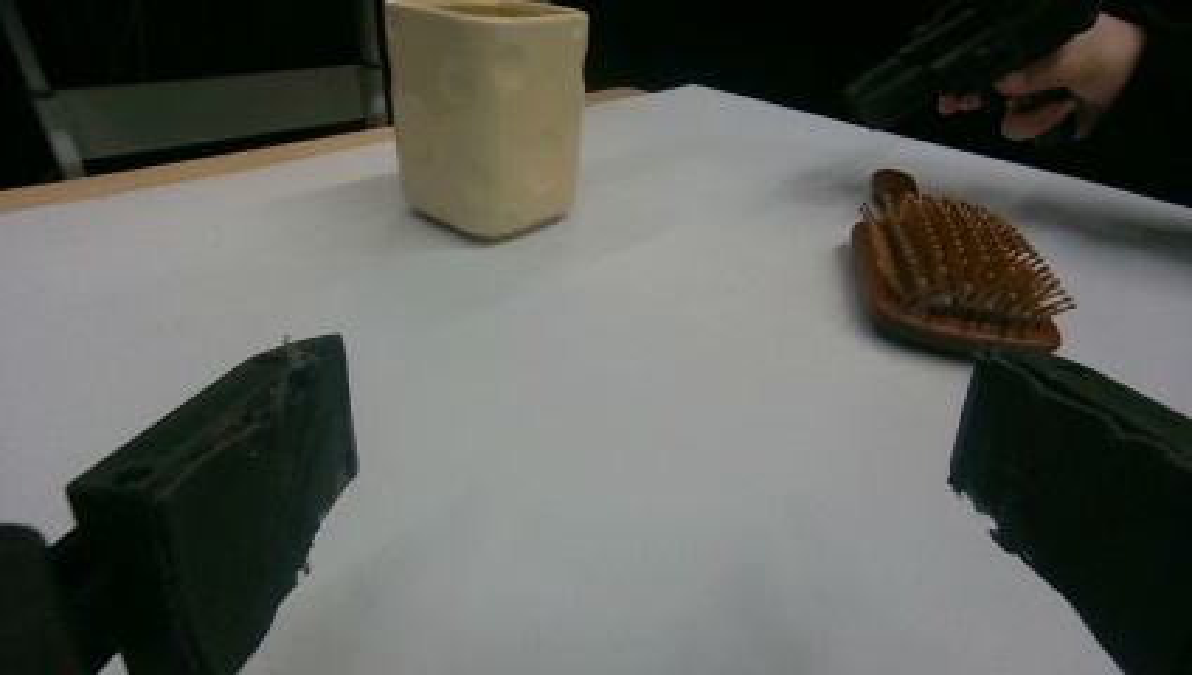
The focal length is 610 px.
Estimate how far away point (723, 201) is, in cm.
41.4
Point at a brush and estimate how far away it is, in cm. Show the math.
Pixel: (954, 265)
Opposite edges: (853, 233), (1051, 320)
Size in pixels = sqrt((1051 - 853)**2 + (320 - 233)**2) = 216 px
True size ~ 10.1 cm
Distance = focal length * true size / size in pixels = 610 * 10.1 / 216 = 28.5 cm
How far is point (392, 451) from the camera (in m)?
0.195
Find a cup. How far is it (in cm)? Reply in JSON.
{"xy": [484, 113], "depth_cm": 28.5}
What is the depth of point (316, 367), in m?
0.079
